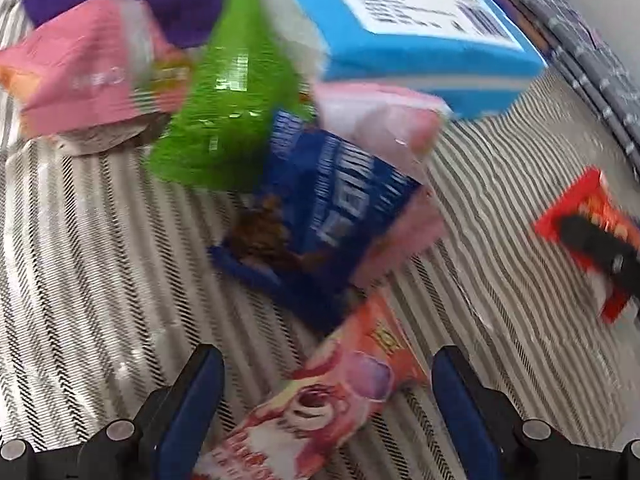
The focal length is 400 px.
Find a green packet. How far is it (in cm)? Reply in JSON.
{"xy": [211, 145], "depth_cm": 12.6}
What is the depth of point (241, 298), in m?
0.134
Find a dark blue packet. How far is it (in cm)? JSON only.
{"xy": [326, 197], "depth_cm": 11.8}
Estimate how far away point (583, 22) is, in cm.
41.7
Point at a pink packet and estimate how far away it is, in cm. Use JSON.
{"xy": [101, 63], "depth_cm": 10.2}
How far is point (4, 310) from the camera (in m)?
0.102
